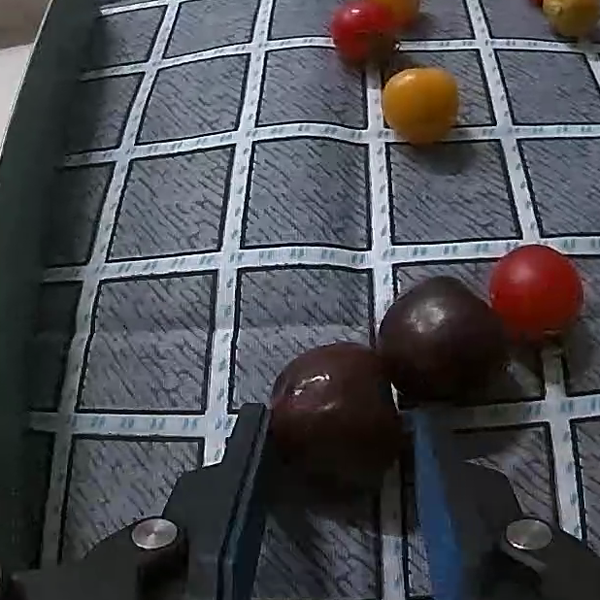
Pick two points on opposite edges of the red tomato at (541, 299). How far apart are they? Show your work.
Actual span ≈ 2.2 cm
Endpoints: (509, 251), (565, 333)
Span in the image = √((565 − 509)² + (333 − 251)²) = 99 px
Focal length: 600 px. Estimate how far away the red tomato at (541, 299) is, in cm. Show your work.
Distance from the camera = focal length × actual span / span in the image = 600 × 2.2 / 99 = 13.3 cm
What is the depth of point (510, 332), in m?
0.129
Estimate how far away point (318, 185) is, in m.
0.163
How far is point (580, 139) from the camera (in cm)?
17.0
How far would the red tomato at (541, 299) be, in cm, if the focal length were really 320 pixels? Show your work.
Distance from the camera = focal length × actual span / span in the image = 320 × 2.2 / 99 = 7.1 cm
